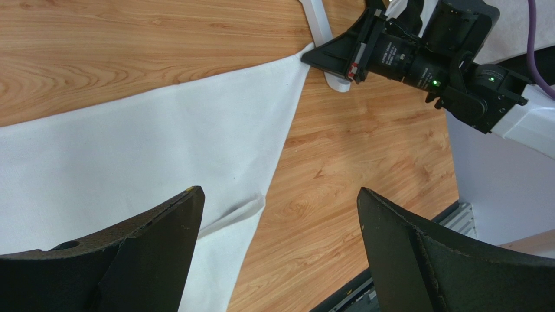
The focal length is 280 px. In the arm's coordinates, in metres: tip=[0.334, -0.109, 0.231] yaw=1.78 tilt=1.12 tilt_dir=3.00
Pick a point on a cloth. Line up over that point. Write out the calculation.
Cloth: pixel (99, 160)
Going straight down, the gripper lands at: (171, 193)
Gap right in the image ≈ -0.076 m
Gap up in the image ≈ 0.032 m
Image right, in the arm's axes = (cos(yaw), sin(yaw)) = (cos(1.78), sin(1.78)) = (-0.208, 0.978)
Image up, in the arm's axes = (-sin(yaw), cos(yaw)) = (-0.978, -0.208)
Move = gap right · image right + gap up · image up = -0.076 · (-0.208, 0.978) + 0.032 · (-0.978, -0.208) = (-0.015, -0.081) m
Target = tip + move = (0.334, -0.109) + (-0.015, -0.081) = (0.319, -0.190) m
Length of the move = √((-0.015)² + (-0.081)²) = 0.082 m
Lined up already (within 0.02 m)? 0.082 ≥ 0.02, so no
